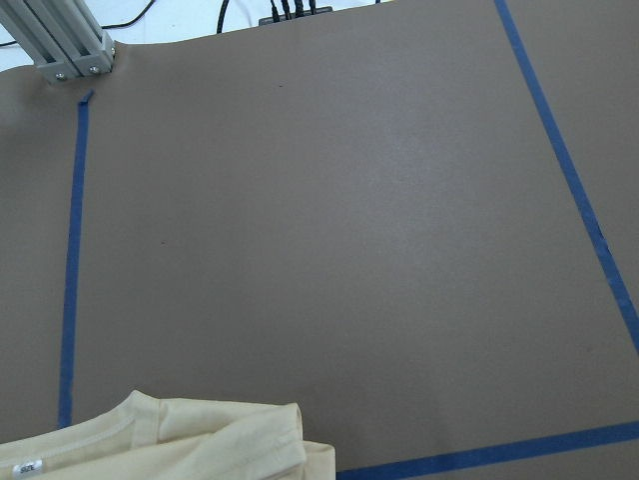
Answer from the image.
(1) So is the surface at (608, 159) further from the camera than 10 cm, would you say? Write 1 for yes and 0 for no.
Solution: 1
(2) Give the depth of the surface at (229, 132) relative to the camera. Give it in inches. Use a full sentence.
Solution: Looking through the camera, the surface at (229, 132) is about 16.0 in away.
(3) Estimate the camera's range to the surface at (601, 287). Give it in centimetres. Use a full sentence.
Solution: The estimated depth of the surface at (601, 287) from the camera is 32.2 cm.
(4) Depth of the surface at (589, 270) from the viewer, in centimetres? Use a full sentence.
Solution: The surface at (589, 270) sits 32.8 cm from the camera.
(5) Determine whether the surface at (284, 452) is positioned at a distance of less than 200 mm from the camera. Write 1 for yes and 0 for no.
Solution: 0
